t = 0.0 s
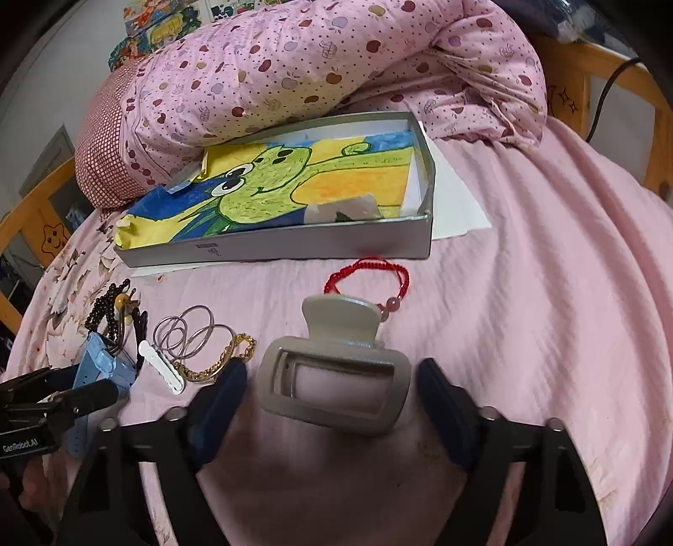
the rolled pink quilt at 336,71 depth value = 23.2cm
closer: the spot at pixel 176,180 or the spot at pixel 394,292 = the spot at pixel 394,292
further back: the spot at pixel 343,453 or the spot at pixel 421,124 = the spot at pixel 421,124
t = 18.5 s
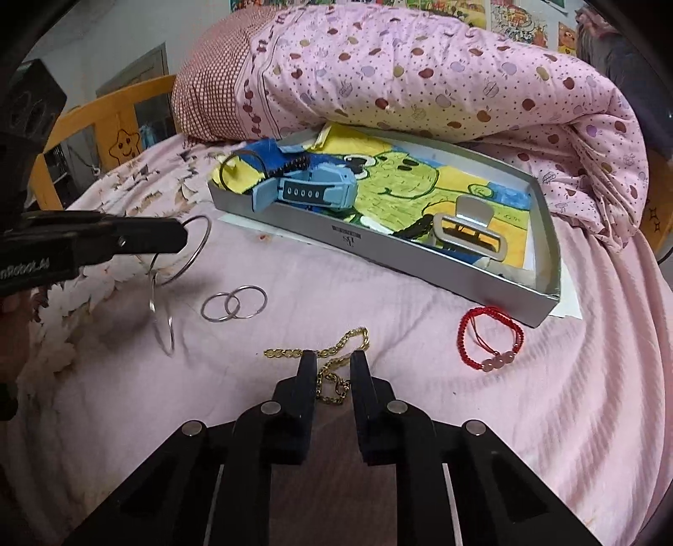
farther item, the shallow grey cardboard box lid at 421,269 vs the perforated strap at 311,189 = the perforated strap
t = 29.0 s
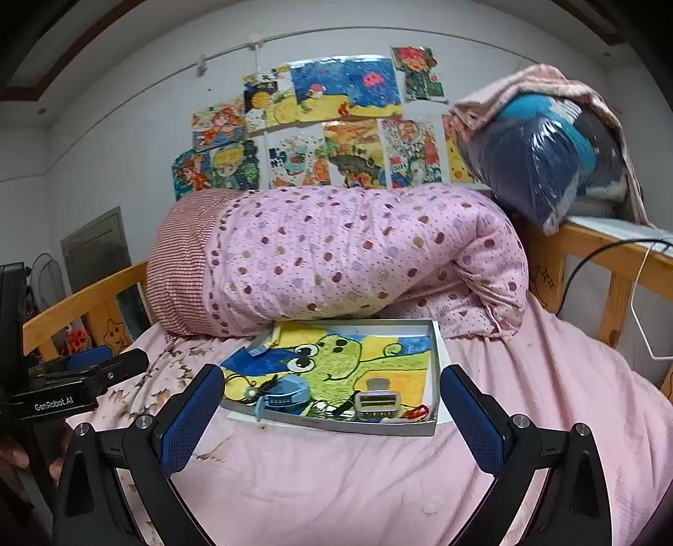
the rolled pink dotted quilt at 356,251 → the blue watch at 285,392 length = 27.3cm
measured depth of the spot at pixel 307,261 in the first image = 18.2cm
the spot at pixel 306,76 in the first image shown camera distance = 23.7cm
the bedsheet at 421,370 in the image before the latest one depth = 13.5cm
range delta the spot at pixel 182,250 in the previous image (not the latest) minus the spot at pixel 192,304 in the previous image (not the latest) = 4.4cm
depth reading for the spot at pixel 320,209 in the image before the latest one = 22.3cm
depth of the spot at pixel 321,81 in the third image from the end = 24.5cm
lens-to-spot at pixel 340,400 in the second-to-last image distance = 12.7cm
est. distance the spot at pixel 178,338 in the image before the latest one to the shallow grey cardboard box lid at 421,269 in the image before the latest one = 17.5cm
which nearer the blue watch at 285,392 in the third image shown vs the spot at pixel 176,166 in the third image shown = the blue watch at 285,392 in the third image shown
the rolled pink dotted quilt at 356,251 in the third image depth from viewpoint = 46.6cm
